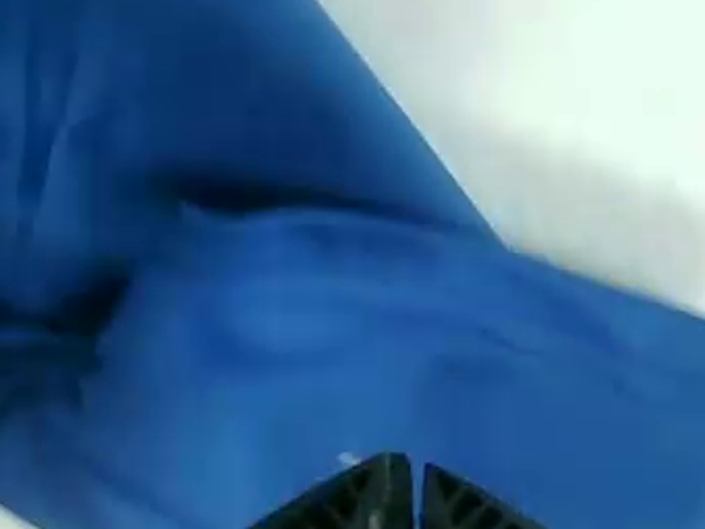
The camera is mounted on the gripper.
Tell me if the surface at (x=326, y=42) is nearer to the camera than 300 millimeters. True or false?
true

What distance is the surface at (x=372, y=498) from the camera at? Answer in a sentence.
From the viewpoint of this photo, the surface at (x=372, y=498) is 120 millimeters away.

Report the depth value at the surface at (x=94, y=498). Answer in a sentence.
The distance between the lens and the surface at (x=94, y=498) is 176 millimeters.

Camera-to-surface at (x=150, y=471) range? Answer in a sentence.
The distance from the camera to the surface at (x=150, y=471) is 172 millimeters.

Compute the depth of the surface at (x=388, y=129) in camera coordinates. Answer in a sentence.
The distance from the camera to the surface at (x=388, y=129) is 165 millimeters.

